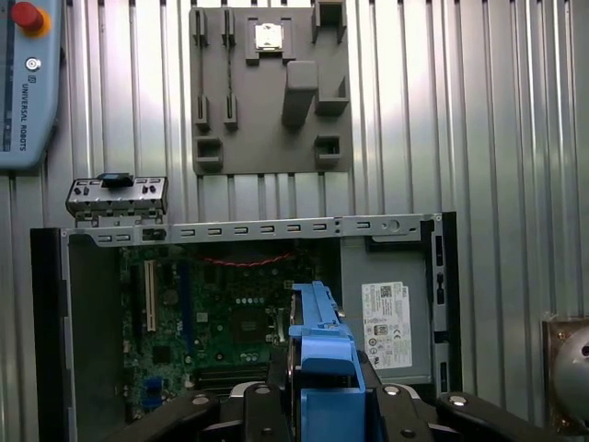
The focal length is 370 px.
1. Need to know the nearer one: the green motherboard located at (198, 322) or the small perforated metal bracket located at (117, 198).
The small perforated metal bracket.
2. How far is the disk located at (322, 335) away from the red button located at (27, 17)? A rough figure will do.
About 51 cm.
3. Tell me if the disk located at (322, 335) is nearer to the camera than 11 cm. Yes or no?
No.
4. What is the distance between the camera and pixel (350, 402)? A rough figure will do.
About 11 cm.
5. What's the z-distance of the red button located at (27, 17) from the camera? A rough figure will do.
About 42 cm.
